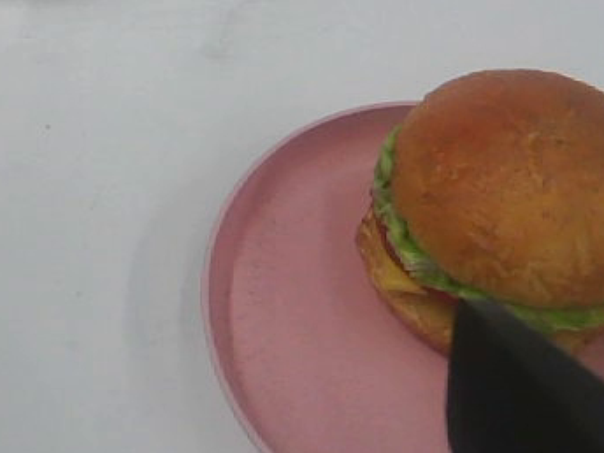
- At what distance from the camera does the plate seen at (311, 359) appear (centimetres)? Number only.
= 38.5
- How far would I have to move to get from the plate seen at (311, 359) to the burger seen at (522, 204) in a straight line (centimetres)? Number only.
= 11.7
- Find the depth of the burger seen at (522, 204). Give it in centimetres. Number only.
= 32.1
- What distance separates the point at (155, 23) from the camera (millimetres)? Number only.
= 509
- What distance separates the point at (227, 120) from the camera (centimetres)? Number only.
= 46.7
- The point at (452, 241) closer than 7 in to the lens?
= no
